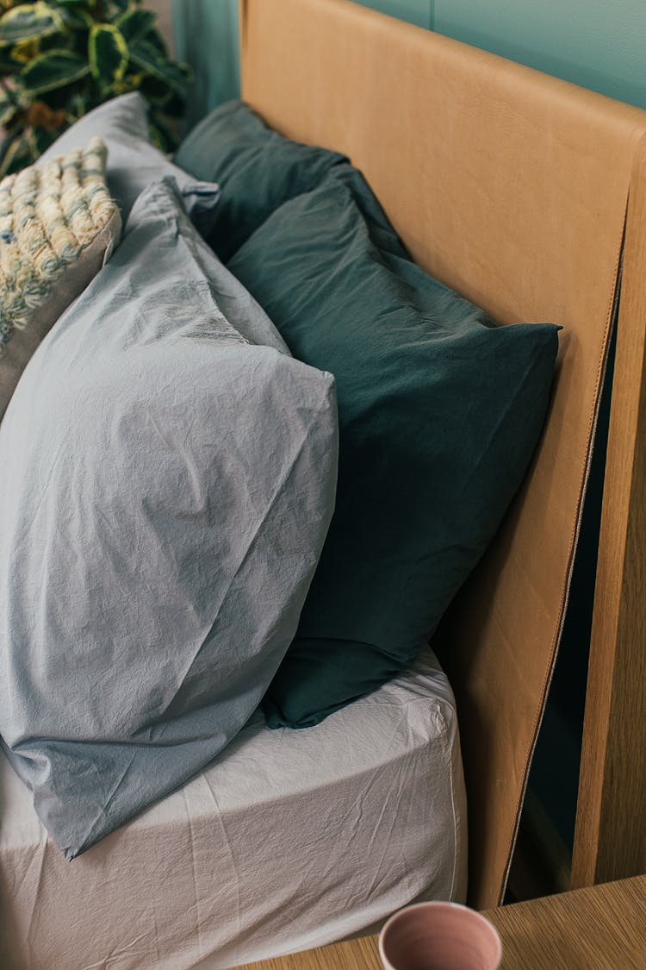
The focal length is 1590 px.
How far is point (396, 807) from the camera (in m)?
1.482
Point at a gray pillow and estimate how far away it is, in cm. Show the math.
Position in the image: (134, 157)
Opposite edges: (83, 116), (212, 215)
Span in the image = √((212 - 83)² + (215 - 116)²) = 163 px
True span ≈ 21.0 cm
Distance = focal length × true span / span in the image = 1590 × 21.0 / 163 = 204.8 cm
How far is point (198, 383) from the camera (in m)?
1.386
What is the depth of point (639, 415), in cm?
131.9
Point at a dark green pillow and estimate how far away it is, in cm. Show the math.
Position in the image: (392, 434)
Opposite edges: (353, 170), (392, 674)
Span in the image = √((392 - 353)² + (674 - 170)²) = 506 px
True span ≈ 47.3 cm
Distance = focal length × true span / span in the image = 1590 × 47.3 / 506 = 148.6 cm
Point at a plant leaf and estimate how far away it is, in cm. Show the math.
Position in the image: (53, 71)
Opposite edges: (21, 82), (86, 61)
Span in the image = √((86 - 21)² + (82 - 61)²) = 68 px
True span ≈ 13.0 cm
Distance = focal length × true span / span in the image = 1590 × 13.0 / 68 = 304.0 cm
